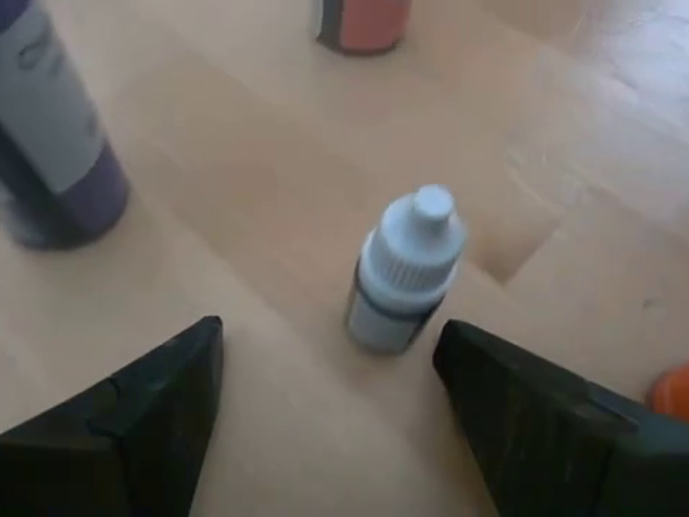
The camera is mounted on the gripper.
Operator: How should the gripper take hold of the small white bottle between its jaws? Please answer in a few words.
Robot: Gently, by its sides.
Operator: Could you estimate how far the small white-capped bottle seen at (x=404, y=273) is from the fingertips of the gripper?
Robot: The gap between the jaw tips and the small white-capped bottle seen at (x=404, y=273) is about 45 mm.
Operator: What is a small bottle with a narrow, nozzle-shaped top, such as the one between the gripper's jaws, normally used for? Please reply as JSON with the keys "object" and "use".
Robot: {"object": "small bottle", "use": "holding and dispensing small amounts of liquid"}
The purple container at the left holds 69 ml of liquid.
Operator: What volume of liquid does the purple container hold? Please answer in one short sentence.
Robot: The purple container holds 69 ml of liquid.
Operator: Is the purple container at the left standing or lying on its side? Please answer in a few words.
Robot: Standing upright.
